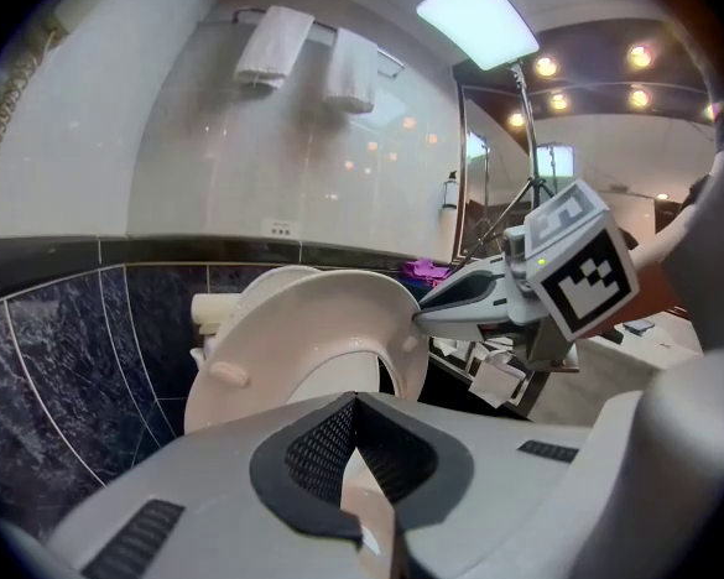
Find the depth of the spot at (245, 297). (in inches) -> Estimated at 11 inches.
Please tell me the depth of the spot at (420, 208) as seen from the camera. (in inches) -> About 27 inches from the camera.
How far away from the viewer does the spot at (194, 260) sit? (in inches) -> 14 inches or so.
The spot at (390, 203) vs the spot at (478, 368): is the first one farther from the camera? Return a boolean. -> True
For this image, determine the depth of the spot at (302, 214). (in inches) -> Somewhere near 19 inches.
